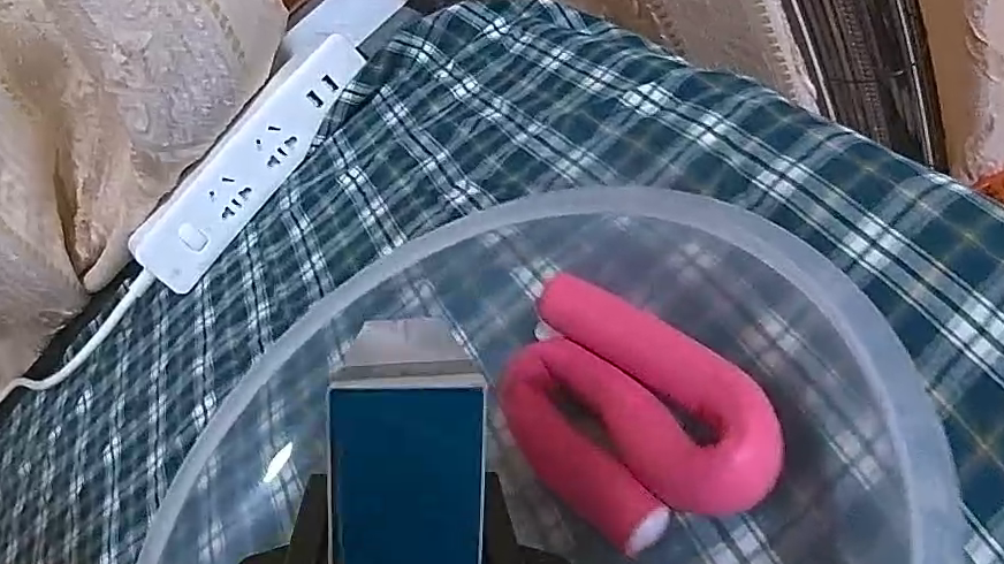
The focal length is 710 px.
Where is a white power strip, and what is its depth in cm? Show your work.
Pixel: (263, 146)
Edges: (150, 274), (350, 44)
Size in pixels = sqrt((350 - 150)^2 + (274 - 44)^2) = 305 px
True size ≈ 18.6 cm
Distance = focal length * true size / size in pixels = 710 * 18.6 / 305 = 43.3 cm
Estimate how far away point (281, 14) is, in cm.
39.6
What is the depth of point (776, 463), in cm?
12.6
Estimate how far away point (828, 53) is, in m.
0.452
